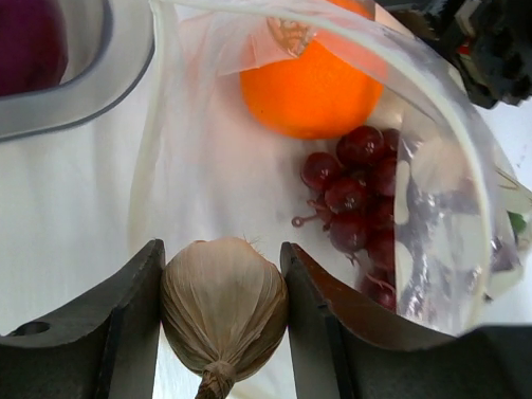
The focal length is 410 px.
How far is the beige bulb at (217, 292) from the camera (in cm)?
11.6
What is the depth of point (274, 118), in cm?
22.3
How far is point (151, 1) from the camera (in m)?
0.140
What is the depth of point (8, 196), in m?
0.193
